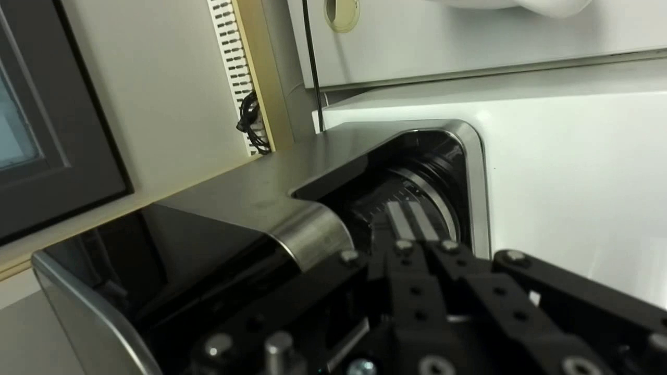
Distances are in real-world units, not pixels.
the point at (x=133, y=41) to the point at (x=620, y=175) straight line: 60.5 centimetres.
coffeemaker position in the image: (x=245, y=192)
